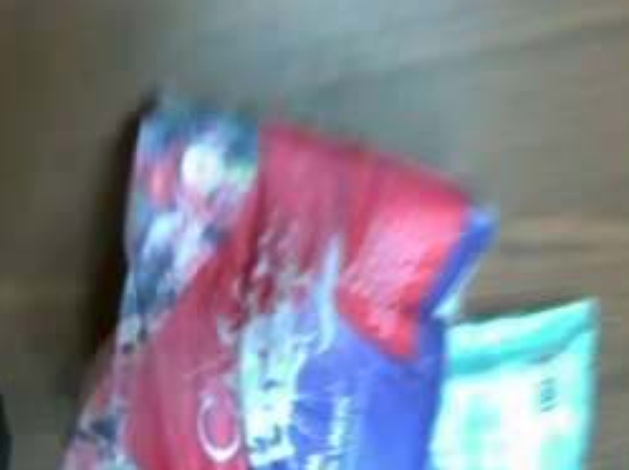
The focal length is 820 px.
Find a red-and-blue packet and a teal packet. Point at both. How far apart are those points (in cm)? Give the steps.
Red-and-blue packet: pixel (274, 329), depth ≈ 25.4 cm
Teal packet: pixel (511, 423), depth ≈ 32.9 cm
Offset across the image ≈ 9.9 cm
Depth offset = 32.9 - 25.4 = 7.5 cm
Distance = √(offset across the image² + depth offset²) = √(9.9² + 7.5²) = 12.4 cm
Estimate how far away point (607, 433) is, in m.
0.371
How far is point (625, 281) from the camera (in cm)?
36.7
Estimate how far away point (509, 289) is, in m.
0.352
